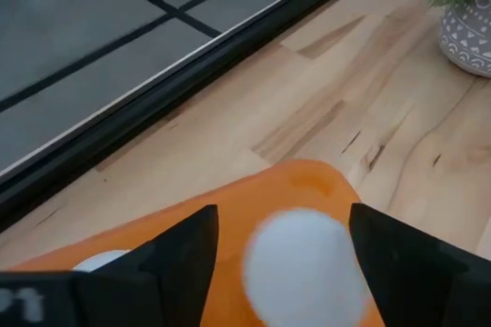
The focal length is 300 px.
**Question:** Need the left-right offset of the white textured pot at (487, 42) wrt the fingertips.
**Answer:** right by 17.0 cm

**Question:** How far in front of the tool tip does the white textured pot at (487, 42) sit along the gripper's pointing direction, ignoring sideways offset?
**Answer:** about 15.6 cm

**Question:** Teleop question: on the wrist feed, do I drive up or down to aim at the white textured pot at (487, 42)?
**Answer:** up

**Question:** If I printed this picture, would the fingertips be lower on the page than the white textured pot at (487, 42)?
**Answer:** yes

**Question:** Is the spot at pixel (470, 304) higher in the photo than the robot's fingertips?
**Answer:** no

